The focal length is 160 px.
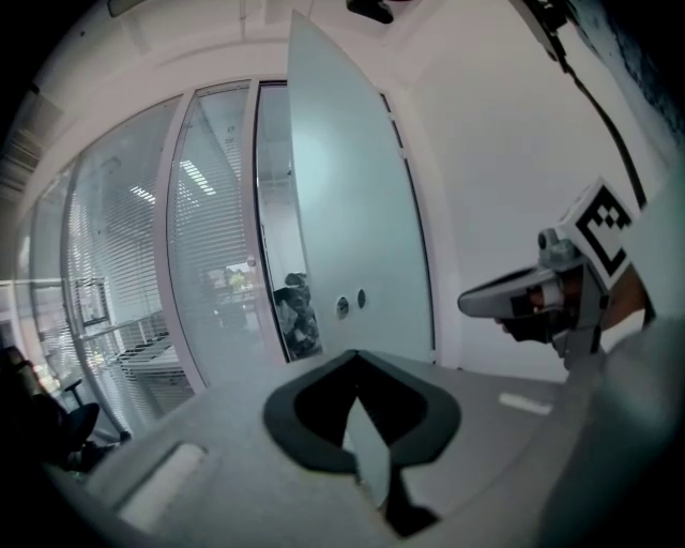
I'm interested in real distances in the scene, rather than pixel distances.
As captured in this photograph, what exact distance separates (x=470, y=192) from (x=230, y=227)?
3.927ft

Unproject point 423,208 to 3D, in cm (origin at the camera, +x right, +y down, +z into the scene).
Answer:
(43.2, -35.5, 81.7)

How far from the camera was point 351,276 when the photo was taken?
28.01 inches

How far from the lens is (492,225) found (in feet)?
2.141

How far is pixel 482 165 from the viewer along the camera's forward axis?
0.610 m

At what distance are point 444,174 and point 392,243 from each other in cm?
61.6

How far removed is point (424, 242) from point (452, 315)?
1.632ft

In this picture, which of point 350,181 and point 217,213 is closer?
point 217,213

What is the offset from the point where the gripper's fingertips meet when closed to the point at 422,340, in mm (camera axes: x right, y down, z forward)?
(438, 351, 740)

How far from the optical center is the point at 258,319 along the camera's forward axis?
0.581m

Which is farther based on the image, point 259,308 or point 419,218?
point 419,218

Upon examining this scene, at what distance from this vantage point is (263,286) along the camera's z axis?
0.586 meters

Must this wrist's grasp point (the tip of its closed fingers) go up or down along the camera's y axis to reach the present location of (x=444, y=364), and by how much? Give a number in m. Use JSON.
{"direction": "down", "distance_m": 0.565}

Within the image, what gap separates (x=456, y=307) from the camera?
2.953ft

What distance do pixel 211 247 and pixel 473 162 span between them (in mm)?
1335

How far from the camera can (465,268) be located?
2.801 feet

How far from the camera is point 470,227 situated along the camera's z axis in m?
0.775

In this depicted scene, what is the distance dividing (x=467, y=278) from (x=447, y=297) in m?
0.168

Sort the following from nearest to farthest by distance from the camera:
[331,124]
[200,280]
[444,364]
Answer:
1. [200,280]
2. [331,124]
3. [444,364]

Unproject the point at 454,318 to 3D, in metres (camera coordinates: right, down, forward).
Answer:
(0.692, 0.299, 0.897)

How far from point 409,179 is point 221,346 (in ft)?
4.077

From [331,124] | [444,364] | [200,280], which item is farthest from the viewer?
[444,364]

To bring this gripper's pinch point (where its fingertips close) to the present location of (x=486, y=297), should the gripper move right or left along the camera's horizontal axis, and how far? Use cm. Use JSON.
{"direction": "right", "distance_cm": 13.2}

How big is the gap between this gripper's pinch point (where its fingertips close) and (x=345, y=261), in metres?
0.601

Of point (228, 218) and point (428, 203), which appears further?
point (428, 203)

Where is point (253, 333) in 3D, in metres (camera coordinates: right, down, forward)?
(-0.371, 0.248, 0.574)

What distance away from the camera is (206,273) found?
51.4 centimetres
